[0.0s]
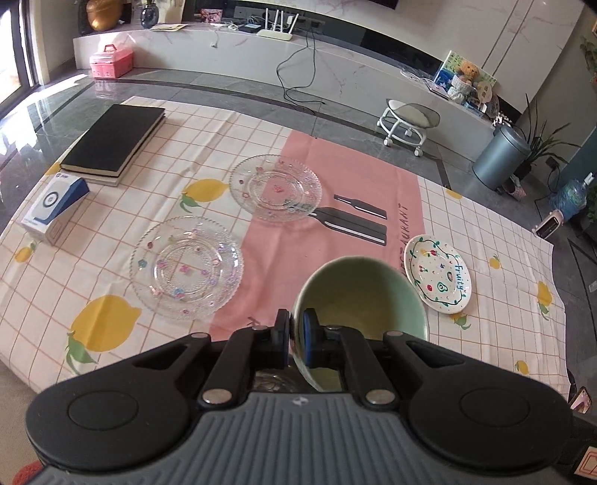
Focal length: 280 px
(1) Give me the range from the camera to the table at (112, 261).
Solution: 12.6 in
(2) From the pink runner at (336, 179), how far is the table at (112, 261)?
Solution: 15.8 in
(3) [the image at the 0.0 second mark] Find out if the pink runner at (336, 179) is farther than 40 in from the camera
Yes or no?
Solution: no
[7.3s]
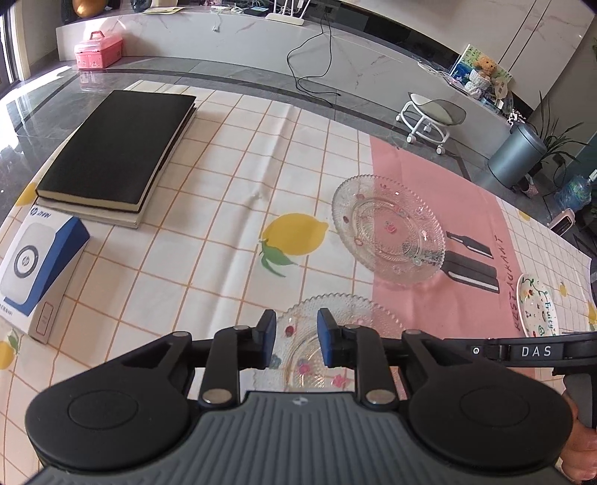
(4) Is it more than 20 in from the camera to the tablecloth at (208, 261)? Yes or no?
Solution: no
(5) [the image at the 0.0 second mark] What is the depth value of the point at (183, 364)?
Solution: 2.8 in
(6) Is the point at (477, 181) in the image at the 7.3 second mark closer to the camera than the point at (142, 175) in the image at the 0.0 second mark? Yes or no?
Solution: no
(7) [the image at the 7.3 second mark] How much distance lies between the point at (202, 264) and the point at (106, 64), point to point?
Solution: 69.4 in
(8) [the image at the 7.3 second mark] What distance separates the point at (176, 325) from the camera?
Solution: 8.2 in
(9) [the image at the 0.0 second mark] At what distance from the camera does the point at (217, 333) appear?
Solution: 12.2 in
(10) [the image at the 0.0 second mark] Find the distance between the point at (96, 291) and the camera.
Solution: 11.5 in
